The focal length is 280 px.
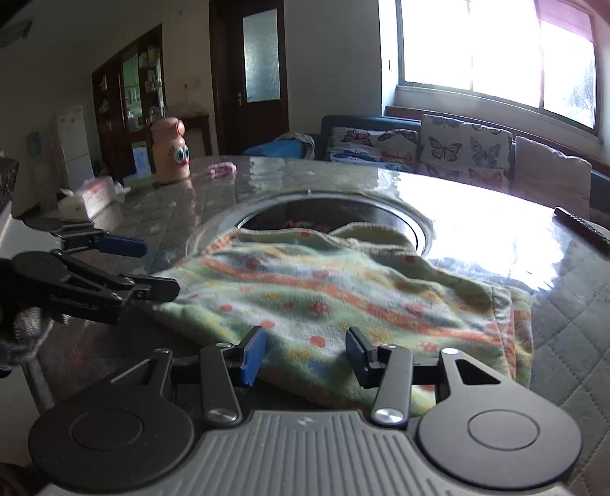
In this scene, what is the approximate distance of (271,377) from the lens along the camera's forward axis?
0.503 feet

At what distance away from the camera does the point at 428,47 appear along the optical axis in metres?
1.874

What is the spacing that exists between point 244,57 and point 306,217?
2836mm

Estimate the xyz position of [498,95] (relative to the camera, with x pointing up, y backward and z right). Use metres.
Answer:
(1.525, -1.777, 1.755)

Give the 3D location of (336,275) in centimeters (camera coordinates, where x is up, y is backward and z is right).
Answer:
(-0.9, -21.8, 2.4)

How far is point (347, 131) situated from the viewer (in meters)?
1.781

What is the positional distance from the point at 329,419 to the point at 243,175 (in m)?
0.584

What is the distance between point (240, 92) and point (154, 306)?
2976 mm

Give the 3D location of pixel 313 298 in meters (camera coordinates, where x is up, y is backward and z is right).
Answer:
(-0.023, -0.196, 0.006)

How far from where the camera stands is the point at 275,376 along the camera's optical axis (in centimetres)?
15.2

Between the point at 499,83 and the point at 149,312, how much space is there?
293.6cm

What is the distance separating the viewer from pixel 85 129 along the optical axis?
3228mm

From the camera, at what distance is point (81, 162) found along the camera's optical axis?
10.427 ft

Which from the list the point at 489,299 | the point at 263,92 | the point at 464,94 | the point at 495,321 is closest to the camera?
the point at 495,321

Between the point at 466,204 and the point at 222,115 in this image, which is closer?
the point at 466,204

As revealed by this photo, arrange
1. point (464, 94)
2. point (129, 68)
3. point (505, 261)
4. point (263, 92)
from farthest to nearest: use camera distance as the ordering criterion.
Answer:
point (129, 68) > point (263, 92) > point (464, 94) > point (505, 261)

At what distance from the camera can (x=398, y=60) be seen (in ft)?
6.703

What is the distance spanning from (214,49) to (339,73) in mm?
1389

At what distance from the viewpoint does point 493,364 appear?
0.459ft

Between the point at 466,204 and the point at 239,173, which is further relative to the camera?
the point at 239,173

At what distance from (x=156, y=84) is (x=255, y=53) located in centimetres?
152.9

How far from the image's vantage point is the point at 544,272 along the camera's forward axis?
0.248m

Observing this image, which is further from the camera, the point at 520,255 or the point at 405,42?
the point at 405,42
